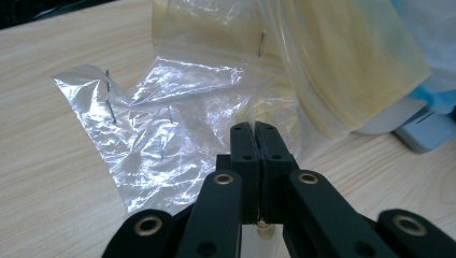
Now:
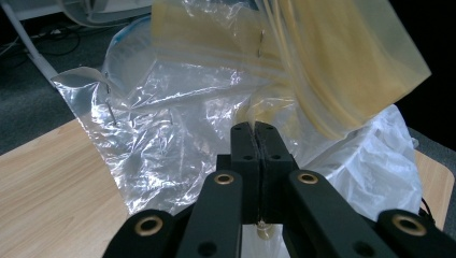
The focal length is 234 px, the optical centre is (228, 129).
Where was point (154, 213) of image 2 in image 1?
on the gripper
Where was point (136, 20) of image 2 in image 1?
out of view
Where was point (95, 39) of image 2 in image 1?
out of view
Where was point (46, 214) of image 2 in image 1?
[150, 51]
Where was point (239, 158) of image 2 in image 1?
on the gripper
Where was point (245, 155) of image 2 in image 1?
on the gripper
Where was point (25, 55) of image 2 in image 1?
out of view
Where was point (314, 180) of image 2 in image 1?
on the gripper
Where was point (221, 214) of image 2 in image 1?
on the gripper
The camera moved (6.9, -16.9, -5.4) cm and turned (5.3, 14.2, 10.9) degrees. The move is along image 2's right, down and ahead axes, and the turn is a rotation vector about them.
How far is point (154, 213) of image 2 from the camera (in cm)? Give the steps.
Match in image 1: it moves with the camera, so can't triangulate
Depth by eye: about 6.1 cm
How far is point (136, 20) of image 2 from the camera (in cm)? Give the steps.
Match in image 1: out of view, so can't triangulate
Depth by eye: about 20.5 cm
